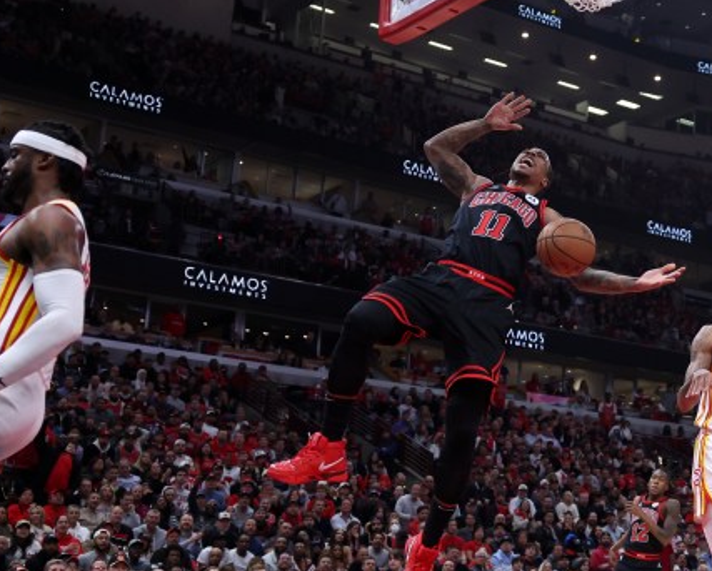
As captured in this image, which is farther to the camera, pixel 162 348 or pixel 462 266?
pixel 162 348

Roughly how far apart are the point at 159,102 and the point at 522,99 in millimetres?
23096

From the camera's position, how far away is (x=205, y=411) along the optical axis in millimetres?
20460

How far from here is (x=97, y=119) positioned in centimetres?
3144

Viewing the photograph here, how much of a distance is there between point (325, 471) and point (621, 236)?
33.9 meters

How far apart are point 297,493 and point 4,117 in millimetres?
17704

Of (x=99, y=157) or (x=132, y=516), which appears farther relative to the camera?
(x=99, y=157)

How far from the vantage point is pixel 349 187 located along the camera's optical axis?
35634 millimetres

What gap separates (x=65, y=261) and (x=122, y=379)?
670 inches

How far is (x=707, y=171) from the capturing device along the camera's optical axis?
4158 cm

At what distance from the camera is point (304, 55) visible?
116 ft

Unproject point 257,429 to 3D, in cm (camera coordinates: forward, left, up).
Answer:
(2038, 176, -259)

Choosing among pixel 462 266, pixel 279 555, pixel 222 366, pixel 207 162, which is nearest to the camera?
pixel 462 266

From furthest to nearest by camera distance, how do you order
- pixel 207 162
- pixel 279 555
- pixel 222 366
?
pixel 207 162 → pixel 222 366 → pixel 279 555

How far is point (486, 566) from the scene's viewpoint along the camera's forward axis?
15.1 metres

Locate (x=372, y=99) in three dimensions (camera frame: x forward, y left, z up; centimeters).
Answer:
(3467, -50, 561)

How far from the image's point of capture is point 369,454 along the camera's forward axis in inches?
906

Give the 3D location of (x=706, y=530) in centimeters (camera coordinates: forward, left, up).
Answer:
(698, -215, -150)

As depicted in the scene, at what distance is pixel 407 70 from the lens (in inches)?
1492

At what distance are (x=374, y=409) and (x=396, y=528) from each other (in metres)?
9.25

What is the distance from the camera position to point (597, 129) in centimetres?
4214

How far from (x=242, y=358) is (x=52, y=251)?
2335cm

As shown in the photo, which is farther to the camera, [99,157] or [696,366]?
[99,157]
